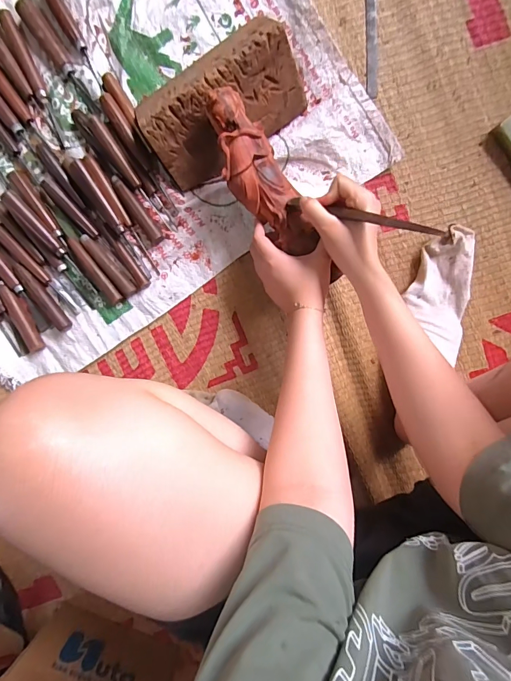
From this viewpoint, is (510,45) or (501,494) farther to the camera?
(510,45)

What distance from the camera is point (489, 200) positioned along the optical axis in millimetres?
522

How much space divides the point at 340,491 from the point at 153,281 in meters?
0.398

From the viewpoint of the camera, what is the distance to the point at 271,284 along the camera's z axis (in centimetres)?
47.1

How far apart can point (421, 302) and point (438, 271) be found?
47 millimetres

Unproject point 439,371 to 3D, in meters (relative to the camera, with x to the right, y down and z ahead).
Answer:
(0.170, 0.029, 0.349)

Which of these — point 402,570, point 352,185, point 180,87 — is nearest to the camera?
point 402,570

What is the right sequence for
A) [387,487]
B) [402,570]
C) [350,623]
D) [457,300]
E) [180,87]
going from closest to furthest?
[350,623]
[402,570]
[180,87]
[457,300]
[387,487]

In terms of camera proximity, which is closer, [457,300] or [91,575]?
[91,575]

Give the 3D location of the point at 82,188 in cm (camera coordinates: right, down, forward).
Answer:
(-24.7, -21.7, 53.8)

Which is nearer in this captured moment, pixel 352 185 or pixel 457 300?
pixel 352 185

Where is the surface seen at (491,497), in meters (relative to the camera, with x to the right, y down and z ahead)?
(0.170, 0.113, 0.272)

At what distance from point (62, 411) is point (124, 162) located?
1.320 ft

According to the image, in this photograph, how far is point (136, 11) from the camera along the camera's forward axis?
505mm

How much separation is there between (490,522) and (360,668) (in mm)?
134

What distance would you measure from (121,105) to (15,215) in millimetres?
217

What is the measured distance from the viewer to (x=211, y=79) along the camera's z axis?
1.495 feet

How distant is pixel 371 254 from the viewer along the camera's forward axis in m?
0.408

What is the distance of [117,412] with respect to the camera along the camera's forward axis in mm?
274

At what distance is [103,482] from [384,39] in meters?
0.614

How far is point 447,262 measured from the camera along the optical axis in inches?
20.47

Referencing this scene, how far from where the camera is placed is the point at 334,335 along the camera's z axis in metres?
0.561

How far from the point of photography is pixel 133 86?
523mm
